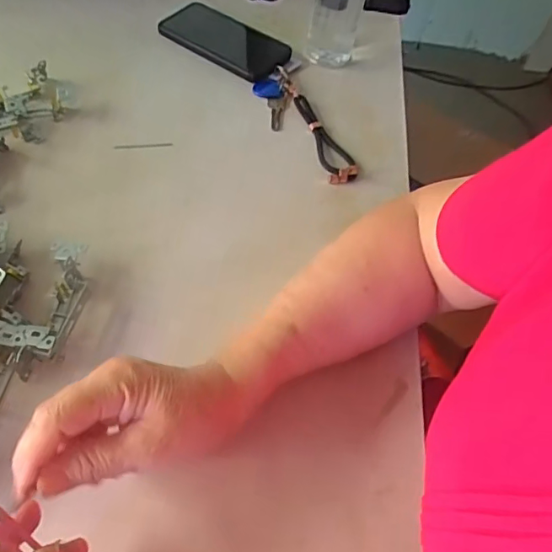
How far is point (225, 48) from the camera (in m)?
0.63
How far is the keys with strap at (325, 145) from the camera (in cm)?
56.6
